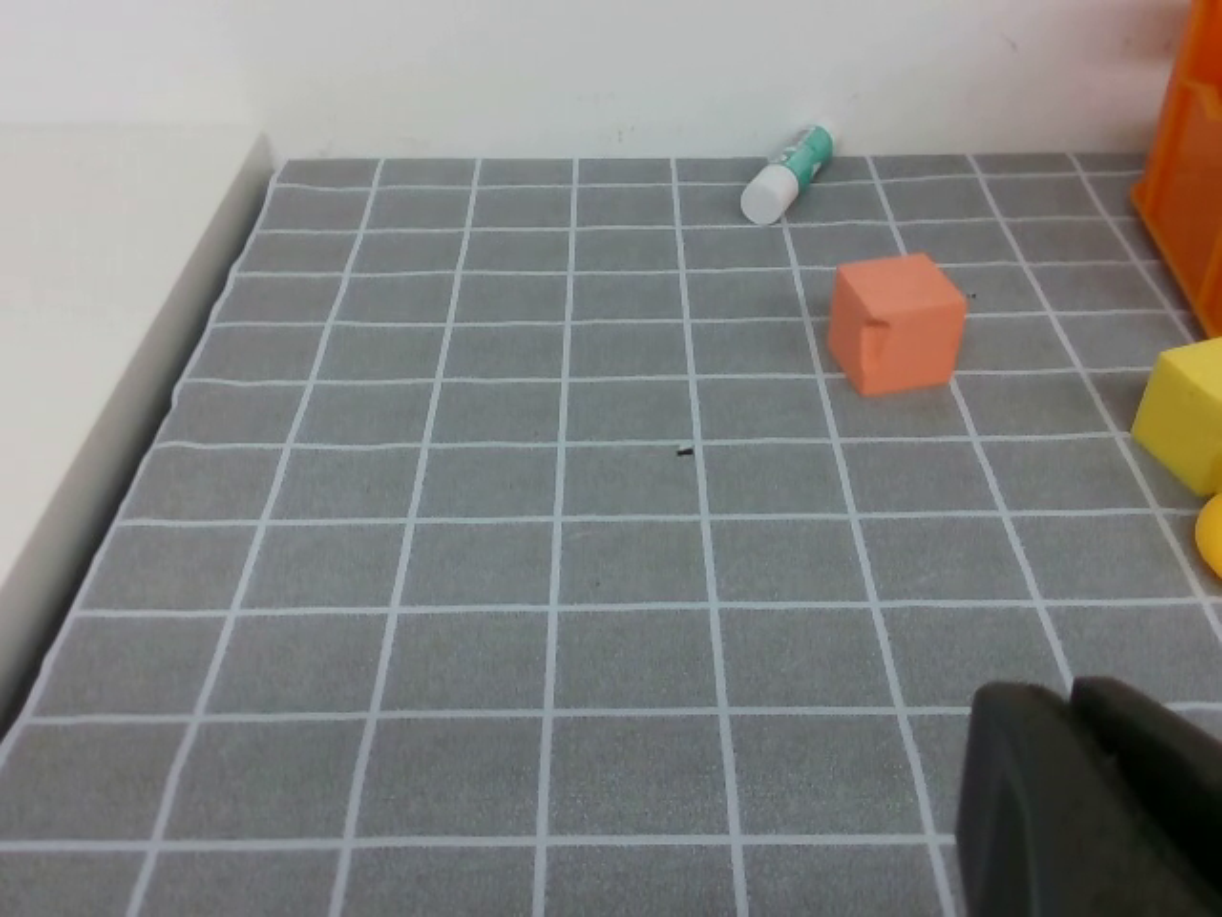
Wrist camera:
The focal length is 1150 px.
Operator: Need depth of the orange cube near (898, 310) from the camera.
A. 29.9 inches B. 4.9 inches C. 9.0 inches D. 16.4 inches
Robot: D
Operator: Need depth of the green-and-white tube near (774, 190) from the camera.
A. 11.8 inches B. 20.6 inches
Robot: B
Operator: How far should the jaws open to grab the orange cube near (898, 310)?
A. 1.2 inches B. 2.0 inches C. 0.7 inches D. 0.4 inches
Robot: B
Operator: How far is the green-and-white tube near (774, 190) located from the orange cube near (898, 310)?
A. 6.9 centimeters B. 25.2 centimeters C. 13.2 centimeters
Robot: C
